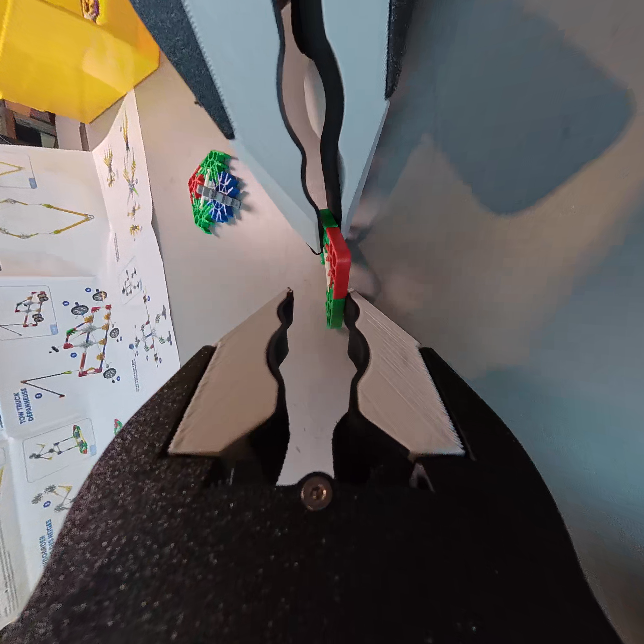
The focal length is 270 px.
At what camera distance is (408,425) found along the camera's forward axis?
0.069 m

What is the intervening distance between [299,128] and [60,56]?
0.303m

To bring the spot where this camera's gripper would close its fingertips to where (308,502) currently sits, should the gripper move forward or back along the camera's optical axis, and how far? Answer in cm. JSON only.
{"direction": "back", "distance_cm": 10.1}

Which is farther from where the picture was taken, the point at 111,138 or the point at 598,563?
the point at 111,138

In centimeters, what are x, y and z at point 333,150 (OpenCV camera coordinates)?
(0.5, -7.1, 11.1)

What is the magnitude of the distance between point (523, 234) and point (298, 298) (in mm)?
122

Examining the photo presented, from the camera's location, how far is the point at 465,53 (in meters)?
0.116

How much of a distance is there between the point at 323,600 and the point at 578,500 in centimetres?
11.5

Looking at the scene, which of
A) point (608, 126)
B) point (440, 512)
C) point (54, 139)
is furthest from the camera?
point (54, 139)

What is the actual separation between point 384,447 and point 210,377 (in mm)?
54

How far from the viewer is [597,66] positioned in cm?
9.2

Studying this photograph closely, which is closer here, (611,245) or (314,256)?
(611,245)

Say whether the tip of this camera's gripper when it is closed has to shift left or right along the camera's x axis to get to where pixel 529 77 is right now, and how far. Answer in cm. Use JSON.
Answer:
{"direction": "right", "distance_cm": 7.9}

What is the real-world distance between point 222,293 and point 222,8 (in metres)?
0.180

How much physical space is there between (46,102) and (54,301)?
273 millimetres

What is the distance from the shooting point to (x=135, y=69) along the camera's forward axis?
0.942 ft

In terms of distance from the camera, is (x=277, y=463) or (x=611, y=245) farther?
(x=277, y=463)

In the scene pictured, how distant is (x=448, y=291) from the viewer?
0.407 ft

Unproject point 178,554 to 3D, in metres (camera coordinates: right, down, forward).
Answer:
(-0.023, 0.038, 0.044)

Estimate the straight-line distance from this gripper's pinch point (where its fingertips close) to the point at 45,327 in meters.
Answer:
0.406

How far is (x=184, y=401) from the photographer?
75mm

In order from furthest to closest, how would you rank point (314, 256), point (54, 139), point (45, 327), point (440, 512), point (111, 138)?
1. point (54, 139)
2. point (111, 138)
3. point (45, 327)
4. point (314, 256)
5. point (440, 512)

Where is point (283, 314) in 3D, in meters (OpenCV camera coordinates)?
(-0.017, -0.003, 0.117)

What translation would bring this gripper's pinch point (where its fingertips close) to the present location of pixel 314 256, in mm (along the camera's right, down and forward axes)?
(-5, -27, 18)

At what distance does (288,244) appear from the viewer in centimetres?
18.4

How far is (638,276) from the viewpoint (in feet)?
0.291

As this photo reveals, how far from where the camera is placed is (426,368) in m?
0.087
